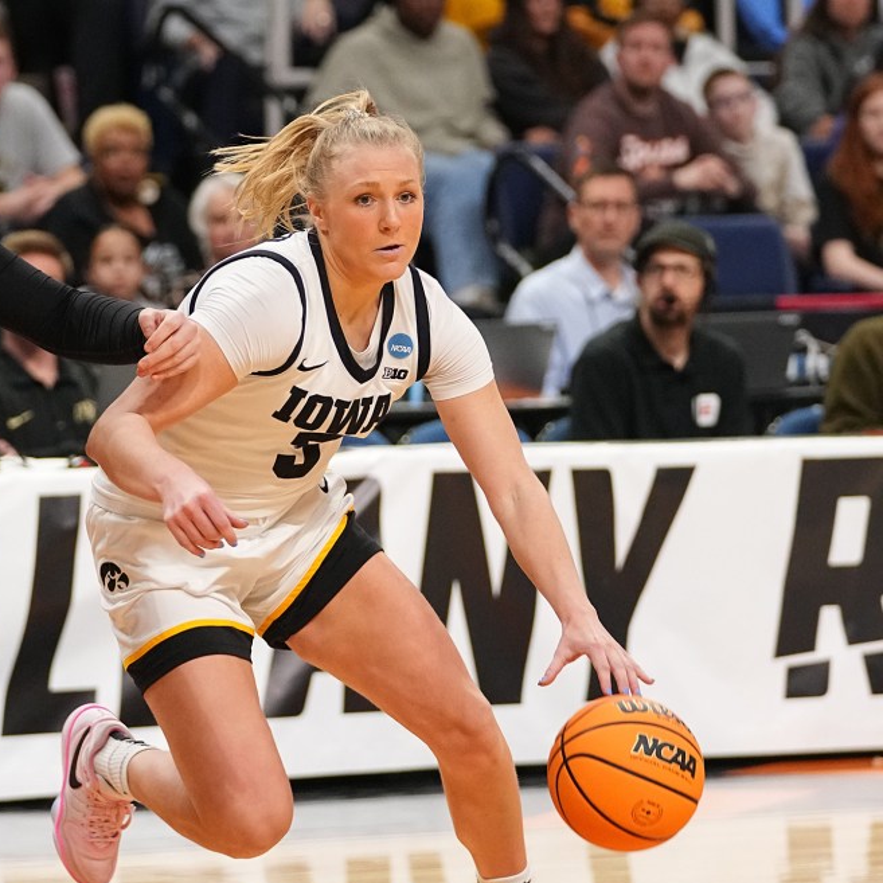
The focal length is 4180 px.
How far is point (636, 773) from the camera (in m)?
7.871
